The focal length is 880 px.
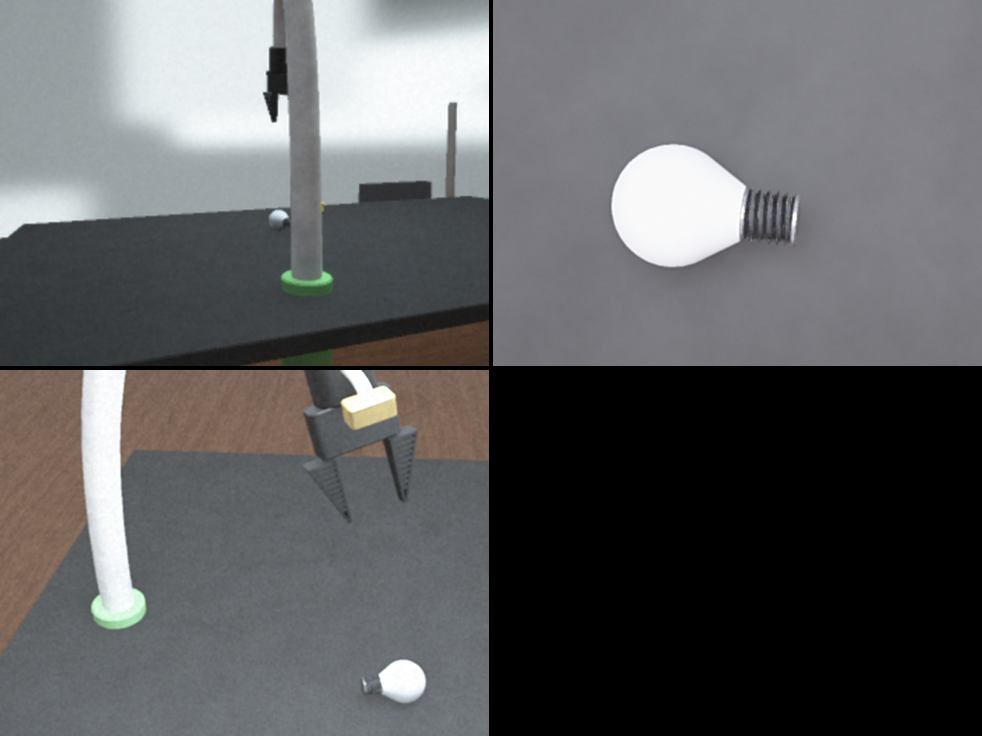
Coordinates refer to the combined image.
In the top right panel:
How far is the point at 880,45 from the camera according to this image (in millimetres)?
440

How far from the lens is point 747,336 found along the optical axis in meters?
0.45

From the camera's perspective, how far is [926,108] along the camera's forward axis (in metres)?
0.44

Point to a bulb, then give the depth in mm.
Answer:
(694, 208), 398 mm

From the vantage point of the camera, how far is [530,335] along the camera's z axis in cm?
46.5

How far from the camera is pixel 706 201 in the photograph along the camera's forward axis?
0.40m

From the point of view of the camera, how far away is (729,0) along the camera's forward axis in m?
0.45

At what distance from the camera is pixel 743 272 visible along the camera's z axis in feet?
1.48

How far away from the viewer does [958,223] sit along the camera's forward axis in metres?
0.44
